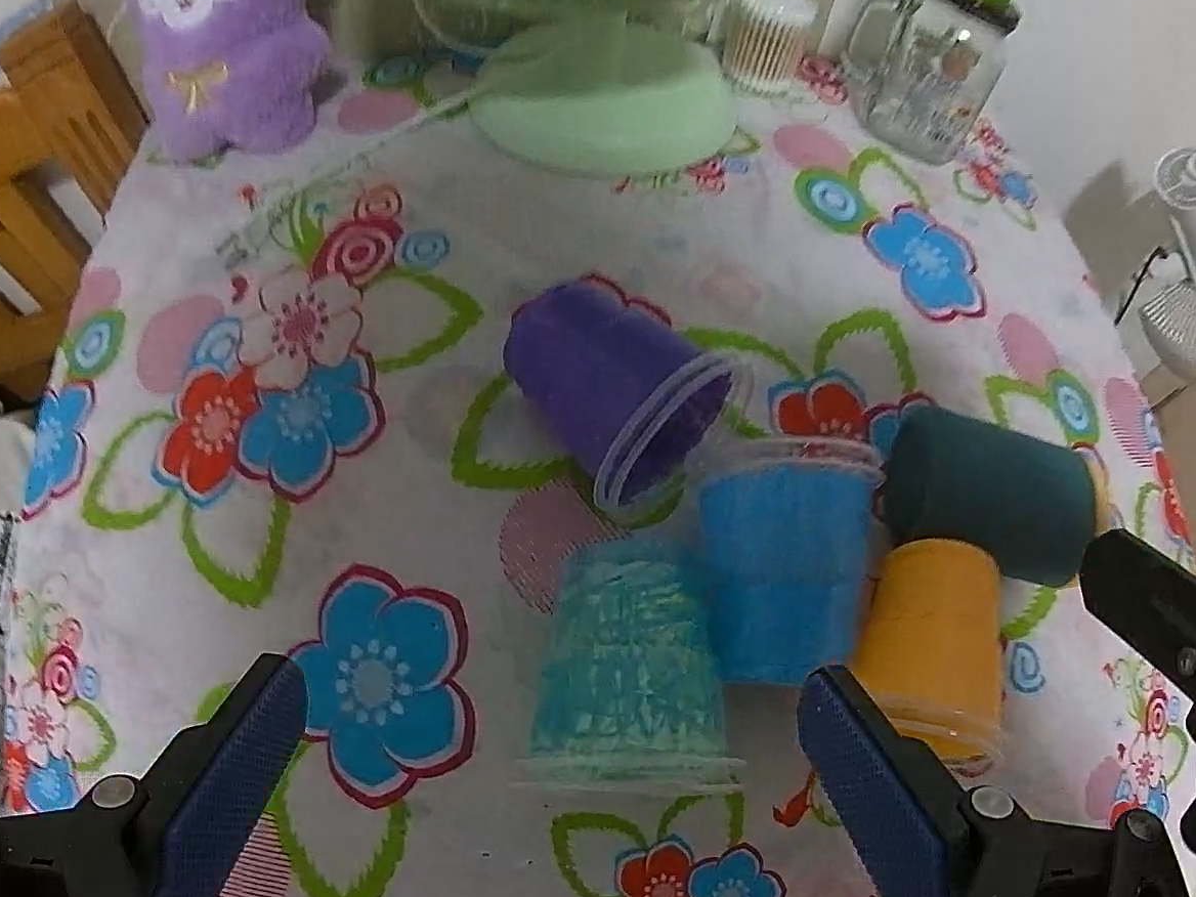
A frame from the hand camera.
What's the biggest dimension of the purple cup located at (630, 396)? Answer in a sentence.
Taking its longest dimension, the purple cup located at (630, 396) measures about 0.089 m.
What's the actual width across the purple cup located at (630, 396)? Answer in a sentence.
The physical width of the purple cup located at (630, 396) comes out to 0.059 m.
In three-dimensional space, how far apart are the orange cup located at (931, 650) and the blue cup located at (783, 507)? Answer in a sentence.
Measured in 3D, the distance from the orange cup located at (931, 650) to the blue cup located at (783, 507) is 0.074 m.
